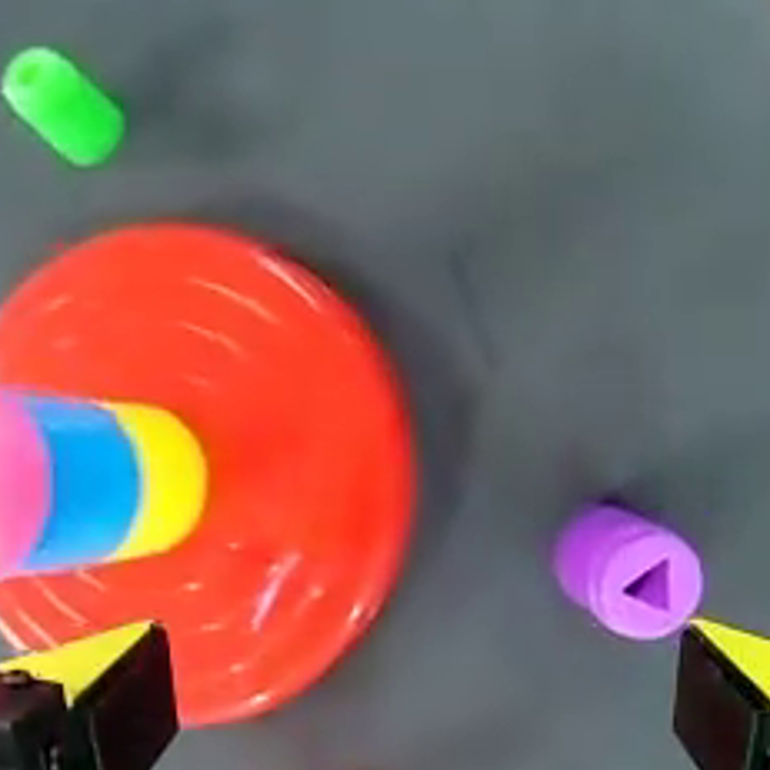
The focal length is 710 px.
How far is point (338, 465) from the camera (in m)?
0.210
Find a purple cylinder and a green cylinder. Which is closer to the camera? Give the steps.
Purple cylinder: pixel (628, 568), depth ≈ 18.0 cm
Green cylinder: pixel (58, 101), depth ≈ 20.1 cm
Compare the depths: 18.0 < 20.1
Closer: purple cylinder
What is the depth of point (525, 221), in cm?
24.1
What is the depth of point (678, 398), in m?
0.236
